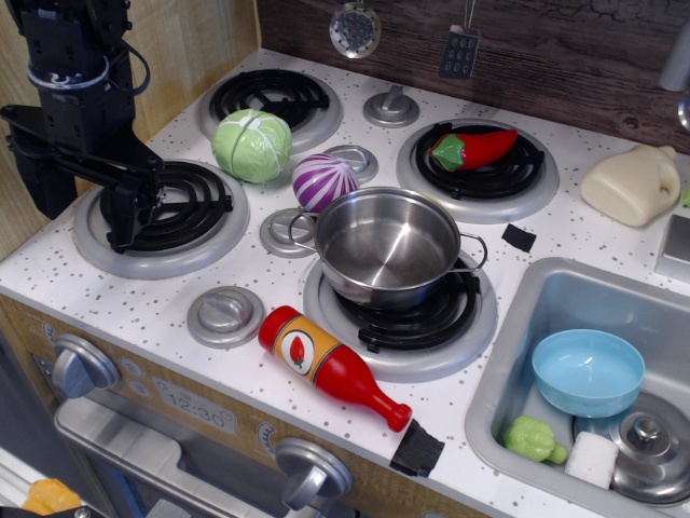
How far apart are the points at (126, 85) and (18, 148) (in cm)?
7.3
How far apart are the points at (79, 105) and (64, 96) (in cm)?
0.9
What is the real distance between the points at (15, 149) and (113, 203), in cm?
6.6
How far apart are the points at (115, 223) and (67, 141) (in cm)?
5.4
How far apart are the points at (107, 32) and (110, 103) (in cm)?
4.5
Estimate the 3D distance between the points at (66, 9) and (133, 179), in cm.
9.5
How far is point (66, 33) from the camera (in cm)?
31.3
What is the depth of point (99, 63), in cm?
34.1
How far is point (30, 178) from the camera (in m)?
0.387
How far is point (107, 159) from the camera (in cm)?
35.9
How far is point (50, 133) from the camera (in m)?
0.359
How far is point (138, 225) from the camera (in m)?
0.406
